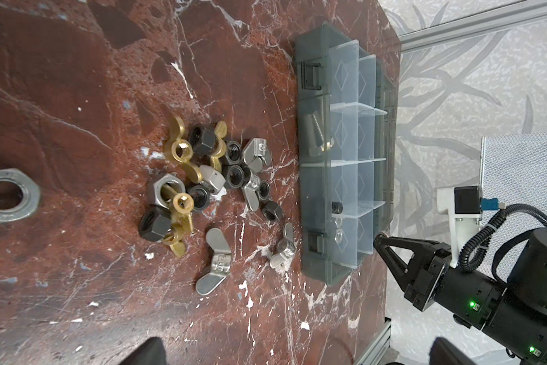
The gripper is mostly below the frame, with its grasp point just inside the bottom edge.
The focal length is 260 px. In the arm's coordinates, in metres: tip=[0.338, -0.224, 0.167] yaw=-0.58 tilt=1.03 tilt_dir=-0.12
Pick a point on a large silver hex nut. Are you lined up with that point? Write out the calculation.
Large silver hex nut: at (18, 184)
Spot straight below the gripper: (116, 273)
Error right in the picture ≈ -0.044 m
Error up in the picture ≈ 0.057 m
Picture right, in the arm's axes = (cos(yaw), sin(yaw)) = (cos(-0.58), sin(-0.58)) = (0.836, -0.548)
Picture up, in the arm's axes = (-sin(yaw), cos(yaw)) = (0.548, 0.836)
Move = error right × picture right + error up × picture up = -0.044 × (0.836, -0.548) + 0.057 × (0.548, 0.836) = (-0.006, 0.072) m
New position = tip + move = (0.338, -0.224) + (-0.006, 0.072) = (0.332, -0.152) m
Length of the move = √((-0.006)² + 0.072²) = 0.072 m
Lined up (within 0.02 m)? 0.072 ≥ 0.02, so no
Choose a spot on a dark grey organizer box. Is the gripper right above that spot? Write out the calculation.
Dark grey organizer box: at (346, 108)
Spot straight below the gripper: (116, 273)
Error right in the picture ≈ 0.263 m
Error up in the picture ≈ 0.151 m
Picture right, in the arm's axes = (cos(yaw), sin(yaw)) = (cos(-0.58), sin(-0.58)) = (0.836, -0.548)
Picture up, in the arm's axes = (-sin(yaw), cos(yaw)) = (0.548, 0.836)
Move = error right × picture right + error up × picture up = 0.263 × (0.836, -0.548) + 0.151 × (0.548, 0.836) = (0.303, -0.018) m
New position = tip + move = (0.338, -0.224) + (0.303, -0.018) = (0.641, -0.242) m
Length of the move = √(0.303² + (-0.018)²) = 0.304 m
Lined up (within 0.02 m)? 0.304 ≥ 0.02, so no
